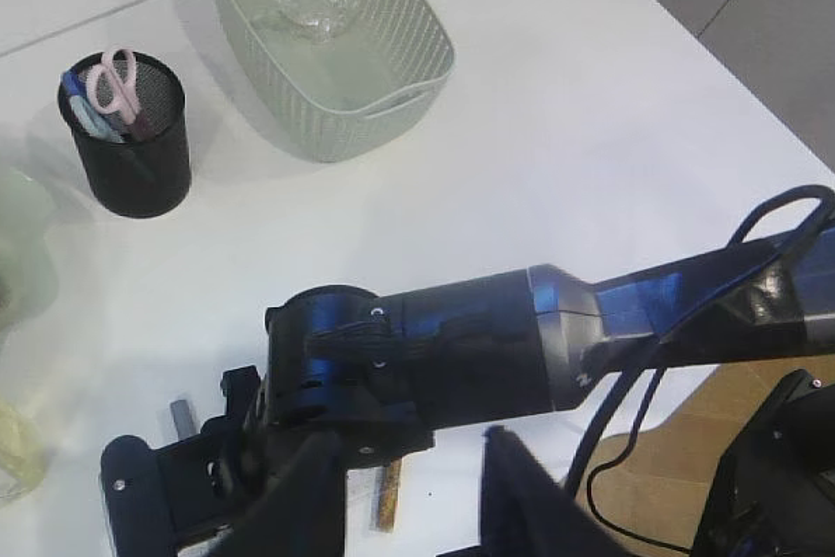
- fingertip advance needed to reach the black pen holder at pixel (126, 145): 38.1 centimeters
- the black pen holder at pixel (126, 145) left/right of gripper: left
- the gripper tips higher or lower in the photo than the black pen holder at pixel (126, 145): lower
